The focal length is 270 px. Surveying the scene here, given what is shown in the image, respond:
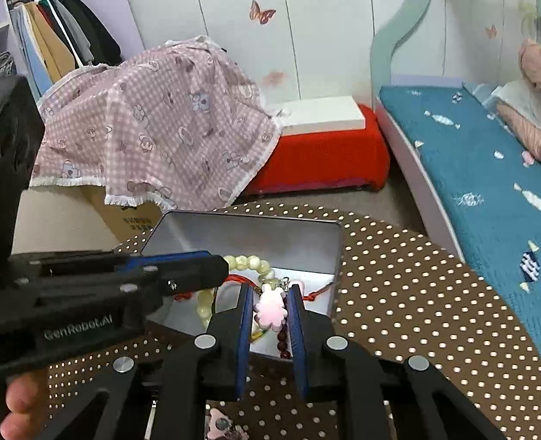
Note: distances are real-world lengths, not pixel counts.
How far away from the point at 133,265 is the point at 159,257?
0.056ft

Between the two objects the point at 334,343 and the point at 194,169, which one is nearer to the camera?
the point at 334,343

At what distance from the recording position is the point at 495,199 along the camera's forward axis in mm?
563

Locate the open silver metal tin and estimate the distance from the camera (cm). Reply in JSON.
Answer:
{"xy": [329, 241], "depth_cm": 18.4}

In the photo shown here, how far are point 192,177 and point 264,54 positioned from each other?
2.442ft

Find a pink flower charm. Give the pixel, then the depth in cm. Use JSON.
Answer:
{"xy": [270, 309], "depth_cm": 12.2}

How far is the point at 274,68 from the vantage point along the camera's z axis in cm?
117.8

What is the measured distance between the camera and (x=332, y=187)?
1.263m

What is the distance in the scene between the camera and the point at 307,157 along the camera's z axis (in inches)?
44.90

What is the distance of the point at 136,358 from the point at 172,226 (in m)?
0.124

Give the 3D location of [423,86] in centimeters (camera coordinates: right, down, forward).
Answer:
(79.2, -69.6, 109.8)

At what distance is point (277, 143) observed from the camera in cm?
110.6

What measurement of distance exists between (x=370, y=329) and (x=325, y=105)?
47.68 inches

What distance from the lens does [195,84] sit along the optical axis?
0.873 meters

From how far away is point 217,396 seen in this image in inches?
2.55

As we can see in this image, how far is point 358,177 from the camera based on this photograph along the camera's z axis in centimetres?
119.7

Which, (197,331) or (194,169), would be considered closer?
(197,331)

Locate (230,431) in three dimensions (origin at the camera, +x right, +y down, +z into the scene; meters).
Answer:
(-0.027, 0.144, 0.139)

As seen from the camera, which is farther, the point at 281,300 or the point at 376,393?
the point at 281,300
